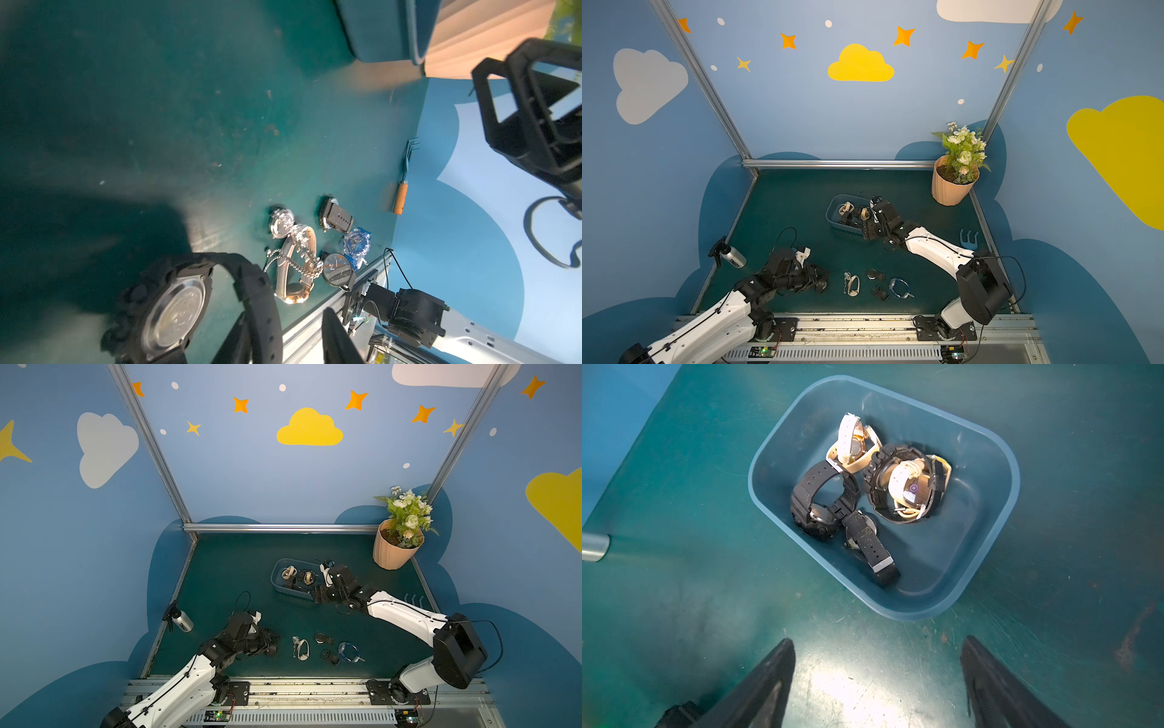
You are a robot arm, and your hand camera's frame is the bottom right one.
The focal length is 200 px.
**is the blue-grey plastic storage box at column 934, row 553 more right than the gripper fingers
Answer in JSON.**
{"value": true}

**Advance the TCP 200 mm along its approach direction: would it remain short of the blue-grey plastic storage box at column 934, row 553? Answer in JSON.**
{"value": false}

